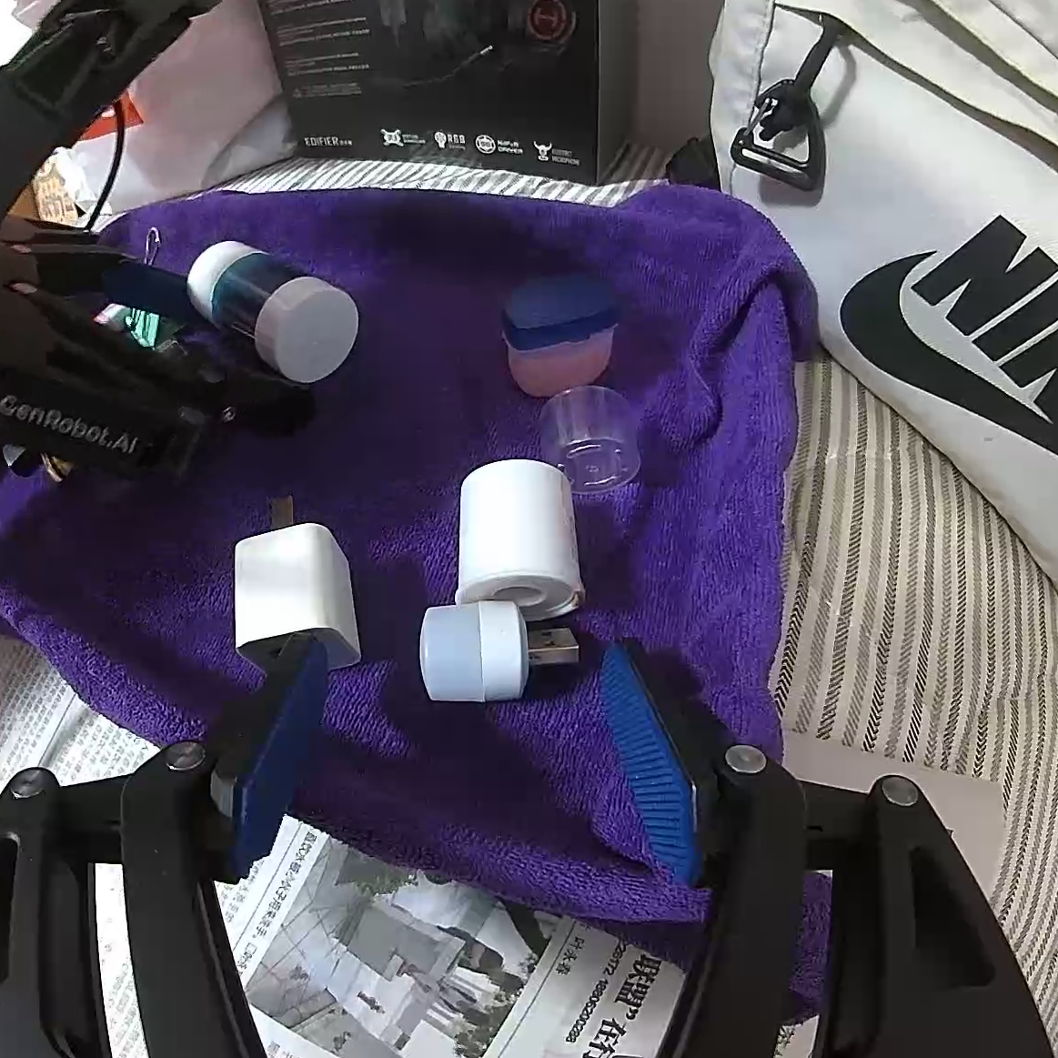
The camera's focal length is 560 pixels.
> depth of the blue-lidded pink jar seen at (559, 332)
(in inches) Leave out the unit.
6.1
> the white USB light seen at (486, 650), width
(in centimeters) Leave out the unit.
2.2
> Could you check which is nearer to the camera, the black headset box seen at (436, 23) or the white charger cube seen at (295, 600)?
white charger cube
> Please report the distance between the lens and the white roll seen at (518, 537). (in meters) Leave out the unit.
0.122
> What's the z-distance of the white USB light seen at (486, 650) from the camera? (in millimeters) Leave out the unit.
115
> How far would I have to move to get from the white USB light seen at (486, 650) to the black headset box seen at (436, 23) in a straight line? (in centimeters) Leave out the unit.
30.0
